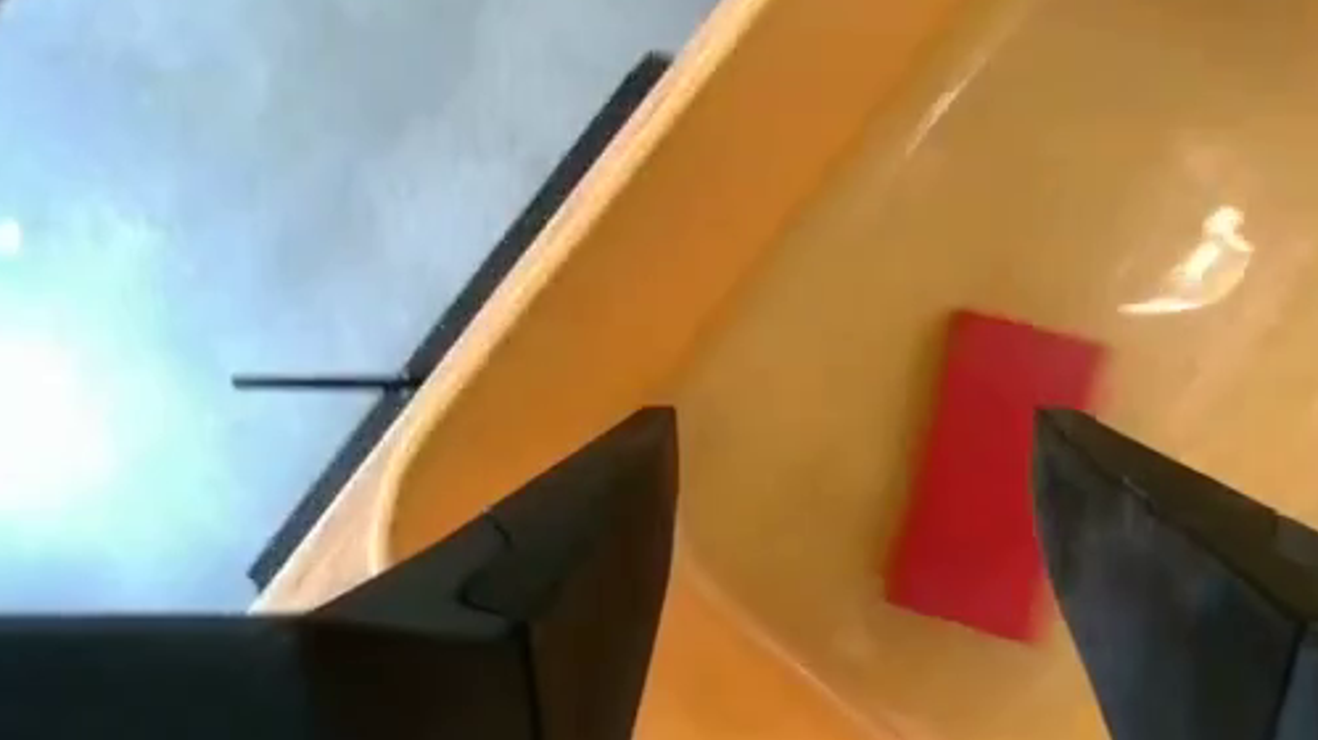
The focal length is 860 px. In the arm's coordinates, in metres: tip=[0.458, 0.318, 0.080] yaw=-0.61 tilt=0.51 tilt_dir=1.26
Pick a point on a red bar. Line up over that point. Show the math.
Red bar: pixel (991, 471)
Going straight down, the gripper lands at: (889, 437)
Error right in the picture: about 0.020 m
Error up in the picture: about -0.006 m
Picture right, in the arm's axes = (cos(yaw), sin(yaw)) = (cos(-0.61), sin(-0.61)) = (0.820, -0.573)
Picture up, in the arm's axes = (-sin(yaw), cos(yaw)) = (0.573, 0.820)
Move = error right * picture right + error up * picture up = 0.020 * (0.820, -0.573) + (-0.006) * (0.573, 0.820) = (0.013, -0.016) m
Goal = tip + move = (0.458, 0.318) + (0.013, -0.016) = (0.471, 0.302) m
Length of the move = sqrt(0.013^2 + (-0.016)^2) = 0.021 m
Lined up already (within 0.02 m)? 0.021 >= 0.02, so no
